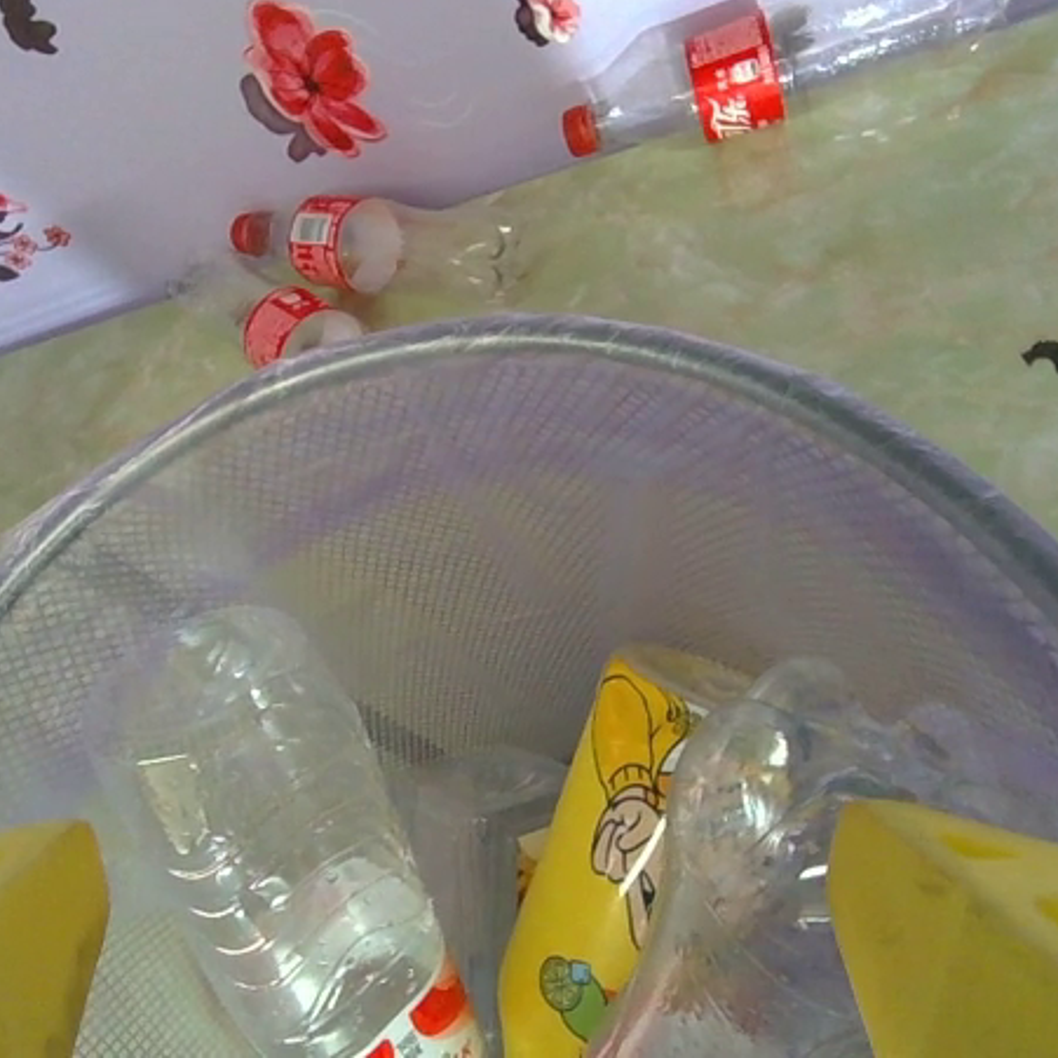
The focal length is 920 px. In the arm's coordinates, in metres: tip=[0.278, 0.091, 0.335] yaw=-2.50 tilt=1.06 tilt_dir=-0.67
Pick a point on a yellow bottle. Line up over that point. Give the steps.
Yellow bottle: pixel (585, 916)
Going straight down, the gripper lands at: (698, 951)
Error right in the picture ≈ -0.048 m
Error up in the picture ≈ 0.020 m
Picture right, in the arm's axes = (cos(yaw), sin(yaw)) = (cos(-2.50), sin(-2.50)) = (-0.801, -0.598)
Picture up, in the arm's axes = (-sin(yaw), cos(yaw)) = (0.598, -0.801)
Move = error right × picture right + error up × picture up = -0.048 × (-0.801, -0.598) + 0.020 × (0.598, -0.801) = (0.050, 0.013) m
Target = tip + move = (0.278, 0.091) + (0.050, 0.013) = (0.328, 0.104) m
Length of the move = √(0.050² + 0.013²) = 0.052 m
Lined up to begin with (within 0.02 m)? 0.052 ≥ 0.02, so no
